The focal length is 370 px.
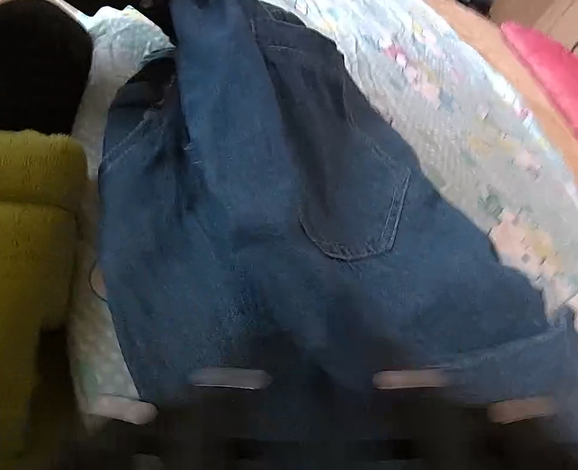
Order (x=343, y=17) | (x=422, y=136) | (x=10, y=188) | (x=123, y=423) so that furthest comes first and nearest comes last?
(x=343, y=17) → (x=422, y=136) → (x=10, y=188) → (x=123, y=423)

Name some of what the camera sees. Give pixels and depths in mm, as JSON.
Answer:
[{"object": "pants", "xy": [316, 199], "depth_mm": 162}]

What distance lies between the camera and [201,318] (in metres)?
0.131

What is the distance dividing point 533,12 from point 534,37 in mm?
2221

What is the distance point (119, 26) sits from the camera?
0.215 metres

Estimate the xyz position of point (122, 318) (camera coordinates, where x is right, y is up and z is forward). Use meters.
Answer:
(-0.064, -0.032, 0.127)

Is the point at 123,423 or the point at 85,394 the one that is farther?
the point at 85,394

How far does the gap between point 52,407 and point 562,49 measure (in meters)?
1.502

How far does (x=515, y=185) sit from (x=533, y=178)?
71 millimetres

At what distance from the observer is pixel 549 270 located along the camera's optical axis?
0.269 meters

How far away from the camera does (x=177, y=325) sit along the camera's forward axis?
129 mm

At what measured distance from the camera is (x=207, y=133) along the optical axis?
13.0 centimetres

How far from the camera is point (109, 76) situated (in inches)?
7.50

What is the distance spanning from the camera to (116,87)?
18.8cm

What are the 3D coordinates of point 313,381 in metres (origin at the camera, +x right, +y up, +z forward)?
(0.008, -0.054, 0.129)

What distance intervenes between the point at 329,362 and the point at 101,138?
0.517 ft

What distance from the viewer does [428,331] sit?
6.12 inches
